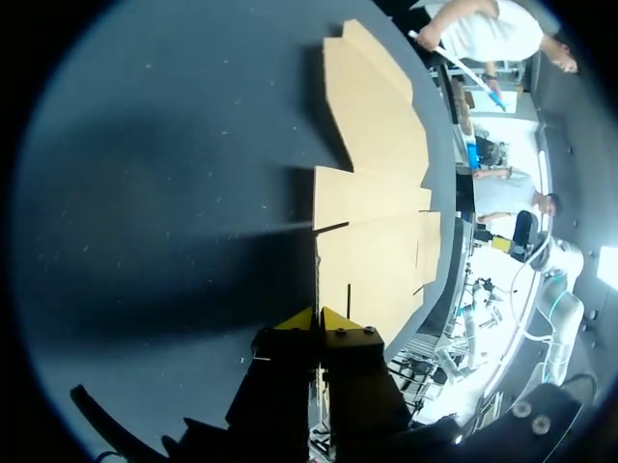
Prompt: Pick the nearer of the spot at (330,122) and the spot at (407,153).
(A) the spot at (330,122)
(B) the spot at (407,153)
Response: A

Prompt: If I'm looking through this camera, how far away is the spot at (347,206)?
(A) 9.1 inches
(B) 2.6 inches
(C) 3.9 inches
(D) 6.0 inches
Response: D

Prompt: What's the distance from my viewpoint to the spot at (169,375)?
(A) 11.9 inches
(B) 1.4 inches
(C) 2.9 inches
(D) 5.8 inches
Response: C

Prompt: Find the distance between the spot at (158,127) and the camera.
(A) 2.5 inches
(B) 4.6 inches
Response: A

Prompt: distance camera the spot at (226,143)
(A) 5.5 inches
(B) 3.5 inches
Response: B

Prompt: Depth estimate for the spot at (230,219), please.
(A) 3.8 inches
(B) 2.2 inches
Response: A

